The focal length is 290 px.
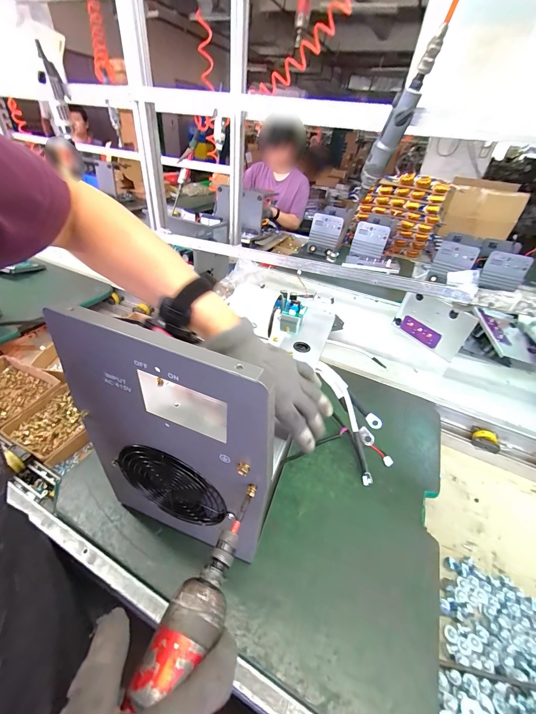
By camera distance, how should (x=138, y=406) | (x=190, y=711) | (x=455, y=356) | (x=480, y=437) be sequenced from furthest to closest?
(x=455, y=356) → (x=480, y=437) → (x=138, y=406) → (x=190, y=711)

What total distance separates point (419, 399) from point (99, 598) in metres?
0.767

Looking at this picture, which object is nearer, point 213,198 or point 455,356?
point 455,356

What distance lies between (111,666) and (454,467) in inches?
29.36

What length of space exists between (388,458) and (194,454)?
43.4cm

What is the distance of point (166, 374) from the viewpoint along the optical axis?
227 millimetres

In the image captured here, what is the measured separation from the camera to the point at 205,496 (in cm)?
33.4

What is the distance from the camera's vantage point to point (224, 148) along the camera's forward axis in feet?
3.683

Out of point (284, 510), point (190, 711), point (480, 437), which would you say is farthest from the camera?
point (480, 437)

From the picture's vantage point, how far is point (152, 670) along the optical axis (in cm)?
17.1

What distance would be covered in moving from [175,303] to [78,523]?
395mm

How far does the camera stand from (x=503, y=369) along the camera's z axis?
2.883 feet

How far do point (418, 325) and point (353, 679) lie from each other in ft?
2.903

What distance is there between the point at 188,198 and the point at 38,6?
132.2cm

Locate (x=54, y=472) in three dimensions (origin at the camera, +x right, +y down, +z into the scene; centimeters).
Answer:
(-41.5, 22.4, 55.3)

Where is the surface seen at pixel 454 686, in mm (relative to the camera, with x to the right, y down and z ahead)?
(254, 449, 398)

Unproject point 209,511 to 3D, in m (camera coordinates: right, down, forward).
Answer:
(-0.072, 0.187, 0.349)

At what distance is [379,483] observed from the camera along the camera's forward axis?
54.2cm

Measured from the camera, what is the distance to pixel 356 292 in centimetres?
123.0

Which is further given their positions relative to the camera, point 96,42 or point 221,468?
point 96,42

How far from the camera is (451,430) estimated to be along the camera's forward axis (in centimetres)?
73.0

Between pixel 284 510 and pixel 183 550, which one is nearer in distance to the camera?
pixel 183 550

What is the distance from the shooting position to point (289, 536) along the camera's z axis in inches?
17.74
